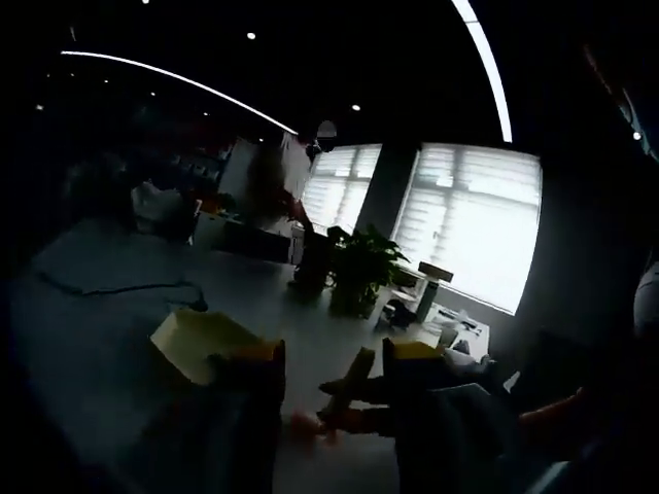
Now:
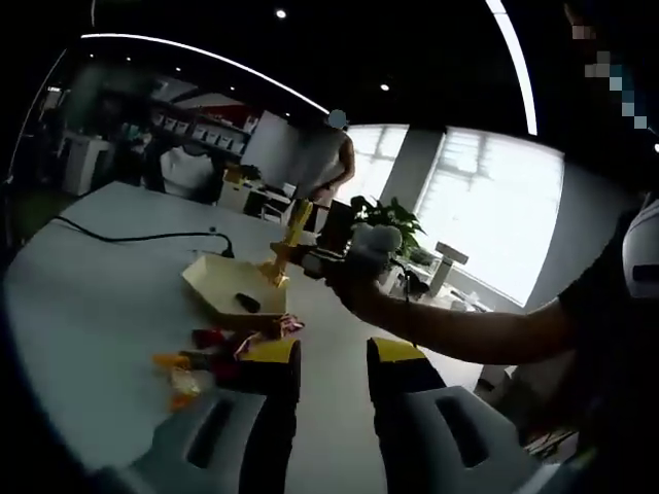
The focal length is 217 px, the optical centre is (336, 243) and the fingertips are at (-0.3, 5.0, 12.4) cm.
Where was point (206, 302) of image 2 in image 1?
[176, 369]
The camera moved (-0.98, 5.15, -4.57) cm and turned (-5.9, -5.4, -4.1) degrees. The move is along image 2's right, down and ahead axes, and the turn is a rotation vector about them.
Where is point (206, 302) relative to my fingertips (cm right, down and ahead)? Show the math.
Match in image 1: (176, 369)
Lens distortion: too large to triangulate
Depth by eye ≈ 27.2 cm
Right of the camera ≈ -19.3 cm
Down from the camera ≈ 8.6 cm
Offset = (right, down, depth) − fingertips = (-19.3, 8.6, 27.2) − (-0.3, 5.0, 12.4) = (-19.0, 3.6, 14.8) cm
If I closed now, would that point be between the fingertips? no
